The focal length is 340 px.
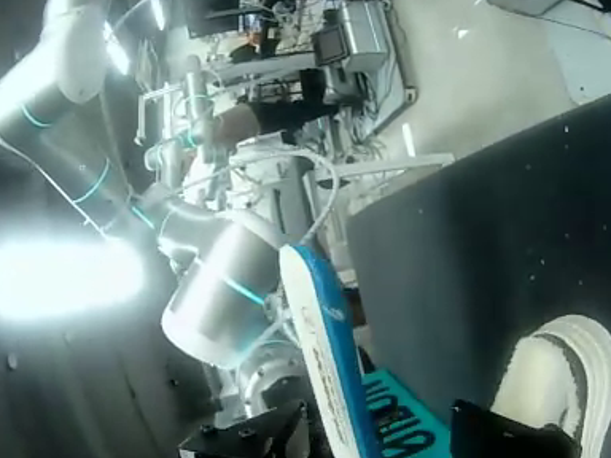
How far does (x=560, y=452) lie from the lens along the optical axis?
0.050 metres

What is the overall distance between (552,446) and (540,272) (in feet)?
0.624

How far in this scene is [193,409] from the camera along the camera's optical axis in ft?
12.375

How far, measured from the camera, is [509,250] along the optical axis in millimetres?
237

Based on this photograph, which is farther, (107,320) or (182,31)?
(182,31)

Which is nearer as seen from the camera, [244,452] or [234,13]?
[244,452]

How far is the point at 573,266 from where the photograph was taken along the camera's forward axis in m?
0.170

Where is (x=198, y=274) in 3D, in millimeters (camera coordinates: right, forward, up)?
(-121, 360, -46)

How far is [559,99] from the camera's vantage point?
2.454 ft

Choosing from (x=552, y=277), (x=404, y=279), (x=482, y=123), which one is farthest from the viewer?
(x=482, y=123)

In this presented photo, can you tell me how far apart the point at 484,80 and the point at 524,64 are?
0.228 m

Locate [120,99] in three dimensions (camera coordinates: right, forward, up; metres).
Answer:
(-2.452, 3.637, 1.724)

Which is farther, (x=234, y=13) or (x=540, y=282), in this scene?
(x=234, y=13)

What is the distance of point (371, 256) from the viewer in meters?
0.605

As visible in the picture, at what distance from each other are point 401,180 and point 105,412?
9.664 feet

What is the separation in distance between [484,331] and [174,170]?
50.99 inches

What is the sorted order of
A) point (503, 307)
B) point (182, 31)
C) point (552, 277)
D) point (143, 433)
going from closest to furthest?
point (552, 277) < point (503, 307) < point (143, 433) < point (182, 31)

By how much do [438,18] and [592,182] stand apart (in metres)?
1.512

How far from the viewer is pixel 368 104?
205.9 cm

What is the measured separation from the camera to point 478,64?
42.71 inches

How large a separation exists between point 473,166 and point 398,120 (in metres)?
1.716

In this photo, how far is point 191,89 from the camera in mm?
1631

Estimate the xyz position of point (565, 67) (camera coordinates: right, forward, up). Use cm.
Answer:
(66.9, 64.6, 49.4)
